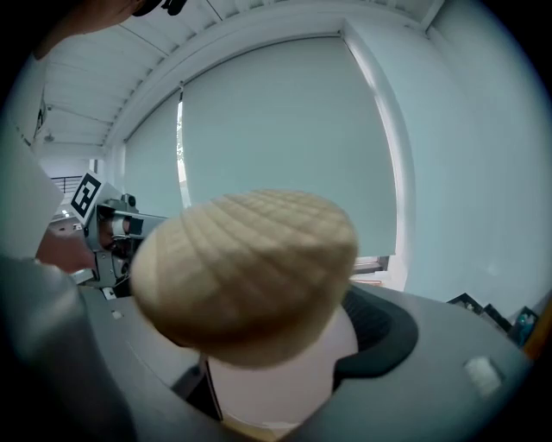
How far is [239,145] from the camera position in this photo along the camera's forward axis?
892 millimetres

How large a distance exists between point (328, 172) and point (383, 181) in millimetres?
362

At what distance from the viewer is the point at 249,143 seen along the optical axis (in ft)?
2.846

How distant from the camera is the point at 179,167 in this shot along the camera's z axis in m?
1.094

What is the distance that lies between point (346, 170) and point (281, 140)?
18.40 inches

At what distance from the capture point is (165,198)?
1.204m

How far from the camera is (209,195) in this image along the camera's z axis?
1042mm

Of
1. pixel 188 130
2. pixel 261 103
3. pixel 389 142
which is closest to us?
pixel 389 142

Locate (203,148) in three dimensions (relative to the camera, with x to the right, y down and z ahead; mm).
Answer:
(-661, -617, 991)

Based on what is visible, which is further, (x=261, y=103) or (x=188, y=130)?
(x=188, y=130)

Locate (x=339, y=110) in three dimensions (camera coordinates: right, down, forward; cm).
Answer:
(41.2, -71.0, 66.9)

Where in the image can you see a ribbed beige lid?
(246, 268)

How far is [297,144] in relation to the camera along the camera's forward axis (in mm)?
781

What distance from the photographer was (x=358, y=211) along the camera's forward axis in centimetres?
74.0

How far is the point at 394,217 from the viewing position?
26.46 inches

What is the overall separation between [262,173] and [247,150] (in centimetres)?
22.2

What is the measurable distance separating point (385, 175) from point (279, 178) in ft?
2.290

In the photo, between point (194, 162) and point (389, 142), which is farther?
point (194, 162)
